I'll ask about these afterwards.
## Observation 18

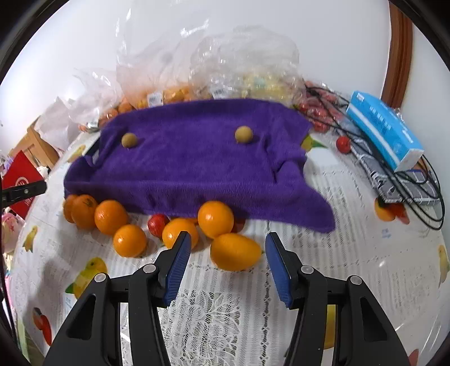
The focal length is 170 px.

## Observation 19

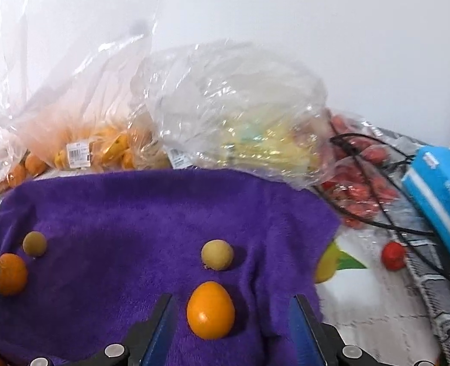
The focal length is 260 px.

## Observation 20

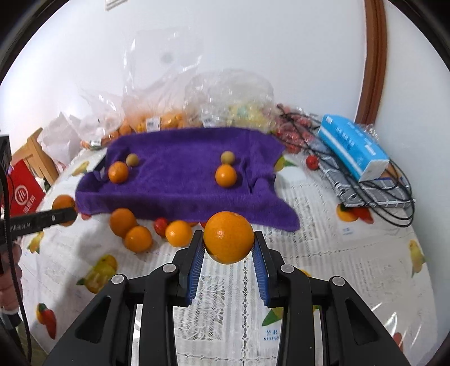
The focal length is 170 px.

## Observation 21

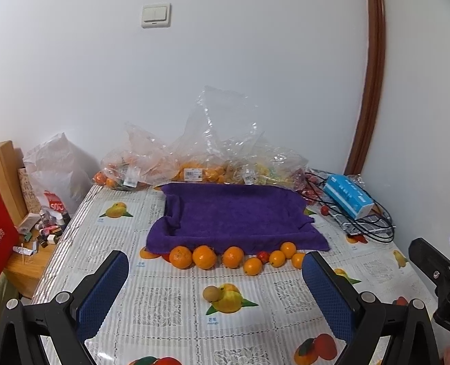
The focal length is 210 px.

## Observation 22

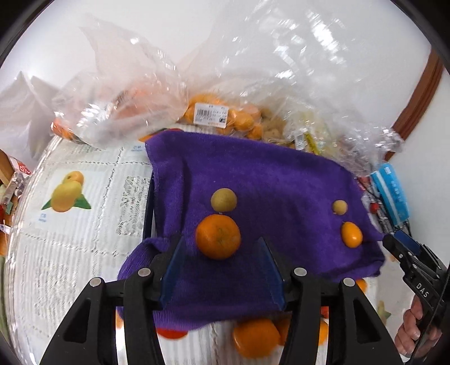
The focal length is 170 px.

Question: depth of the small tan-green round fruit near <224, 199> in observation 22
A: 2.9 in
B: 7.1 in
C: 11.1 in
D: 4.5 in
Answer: B

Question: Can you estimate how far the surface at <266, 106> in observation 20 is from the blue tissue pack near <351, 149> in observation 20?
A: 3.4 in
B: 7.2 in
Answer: B

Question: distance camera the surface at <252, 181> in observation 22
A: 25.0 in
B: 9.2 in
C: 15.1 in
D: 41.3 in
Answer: B

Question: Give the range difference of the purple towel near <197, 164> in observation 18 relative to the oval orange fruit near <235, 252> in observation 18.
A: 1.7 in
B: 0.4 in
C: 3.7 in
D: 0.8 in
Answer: C

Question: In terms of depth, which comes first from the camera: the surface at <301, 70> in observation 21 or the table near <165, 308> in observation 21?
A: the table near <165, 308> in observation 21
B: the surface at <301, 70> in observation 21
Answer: A

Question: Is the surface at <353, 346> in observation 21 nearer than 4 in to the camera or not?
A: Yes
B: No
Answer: A

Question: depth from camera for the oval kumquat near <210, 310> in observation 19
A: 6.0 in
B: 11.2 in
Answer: A

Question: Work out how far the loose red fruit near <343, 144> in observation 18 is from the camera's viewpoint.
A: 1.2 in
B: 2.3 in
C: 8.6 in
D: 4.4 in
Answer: C

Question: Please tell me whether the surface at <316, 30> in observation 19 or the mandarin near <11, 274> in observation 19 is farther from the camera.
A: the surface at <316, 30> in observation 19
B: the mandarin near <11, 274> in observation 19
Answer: A

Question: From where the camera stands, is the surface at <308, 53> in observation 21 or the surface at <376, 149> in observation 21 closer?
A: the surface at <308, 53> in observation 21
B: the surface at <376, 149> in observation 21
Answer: A

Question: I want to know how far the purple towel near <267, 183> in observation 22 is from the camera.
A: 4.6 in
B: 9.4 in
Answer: B

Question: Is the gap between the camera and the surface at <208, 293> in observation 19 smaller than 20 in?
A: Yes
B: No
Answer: A

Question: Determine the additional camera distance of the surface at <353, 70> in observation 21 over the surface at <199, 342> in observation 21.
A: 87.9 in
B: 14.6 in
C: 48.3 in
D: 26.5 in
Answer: B

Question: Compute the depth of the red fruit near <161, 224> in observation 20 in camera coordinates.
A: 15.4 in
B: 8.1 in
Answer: B

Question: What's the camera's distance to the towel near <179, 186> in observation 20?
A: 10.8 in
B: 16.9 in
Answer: A

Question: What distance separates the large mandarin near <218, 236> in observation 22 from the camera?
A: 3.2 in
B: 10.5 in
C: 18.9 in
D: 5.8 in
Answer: D

